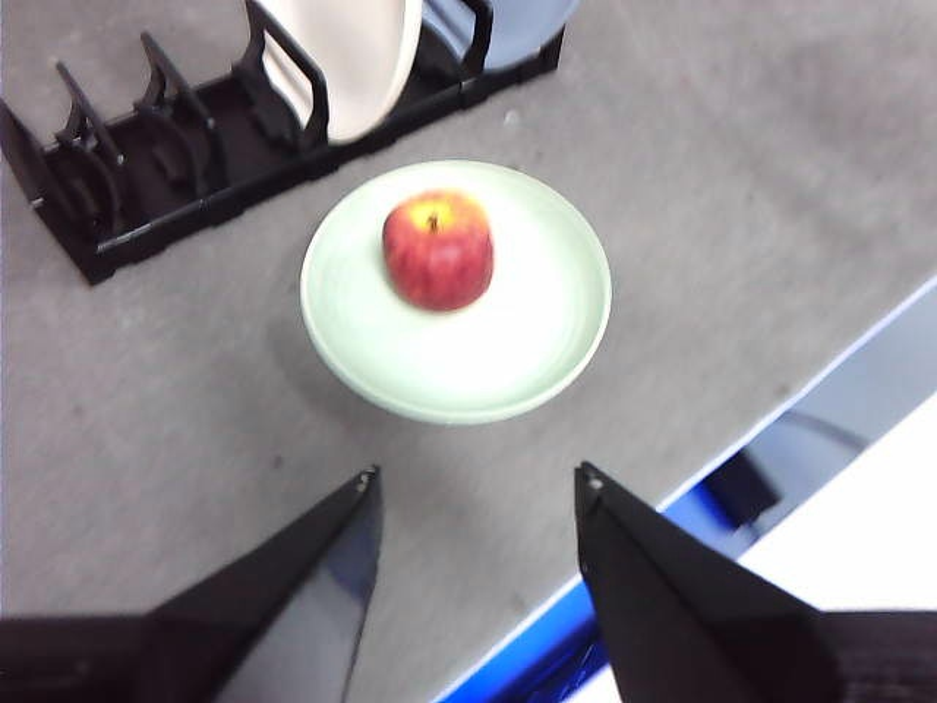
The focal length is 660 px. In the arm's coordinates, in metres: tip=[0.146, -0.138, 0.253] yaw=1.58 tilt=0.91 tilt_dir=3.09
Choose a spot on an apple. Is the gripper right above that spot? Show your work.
Apple: pixel (437, 233)
Where the gripper would land: (449, 658)
Offset right in the image ≈ -0.012 m
Offset up in the image ≈ 0.223 m
Image right, in the arm's axes = (cos(yaw), sin(yaw)) = (cos(1.58), sin(1.58)) = (-0.009, 1.000)
Image up, in the arm's axes = (-sin(yaw), cos(yaw)) = (-1.000, -0.009)
Move = offset right × image right + offset up × image up = -0.012 × (-0.009, 1.000) + 0.223 × (-1.000, -0.009) = (-0.223, -0.014) m
Target = tip + move = (0.146, -0.138) + (-0.223, -0.014) = (-0.077, -0.152) m
Distance to move = √((-0.223)² + (-0.014)²) = 0.223 m
Lined up (within 0.02 m)? 0.223 ≥ 0.02, so no
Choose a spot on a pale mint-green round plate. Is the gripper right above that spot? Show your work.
Pale mint-green round plate: pixel (483, 362)
Where the gripper would land: (449, 658)
Offset right in the image ≈ 0.020 m
Offset up in the image ≈ 0.171 m
Image right, in the arm's axes = (cos(yaw), sin(yaw)) = (cos(1.58), sin(1.58)) = (-0.009, 1.000)
Image up, in the arm's axes = (-sin(yaw), cos(yaw)) = (-1.000, -0.009)
Move = offset right × image right + offset up × image up = 0.020 × (-0.009, 1.000) + 0.171 × (-1.000, -0.009) = (-0.171, 0.018) m
Target = tip + move = (0.146, -0.138) + (-0.171, 0.018) = (-0.025, -0.120) m
Distance to move = √((-0.171)² + 0.018²) = 0.172 m
Lined up (within 0.02 m)? 0.172 ≥ 0.02, so no
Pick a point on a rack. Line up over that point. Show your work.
Rack: pixel (122, 186)
Where the gripper would land: (449, 658)
Offset right in the image ≈ -0.227 m
Offset up in the image ≈ 0.291 m
Image right, in the arm's axes = (cos(yaw), sin(yaw)) = (cos(1.58), sin(1.58)) = (-0.009, 1.000)
Image up, in the arm's axes = (-sin(yaw), cos(yaw)) = (-1.000, -0.009)
Move = offset right × image right + offset up × image up = -0.227 × (-0.009, 1.000) + 0.291 × (-1.000, -0.009) = (-0.289, -0.230) m
Target = tip + move = (0.146, -0.138) + (-0.289, -0.230) = (-0.143, -0.368) m
Distance to move = √((-0.289)² + (-0.230)²) = 0.369 m
Lined up to begin with (within 0.02 m)? 0.369 ≥ 0.02, so no
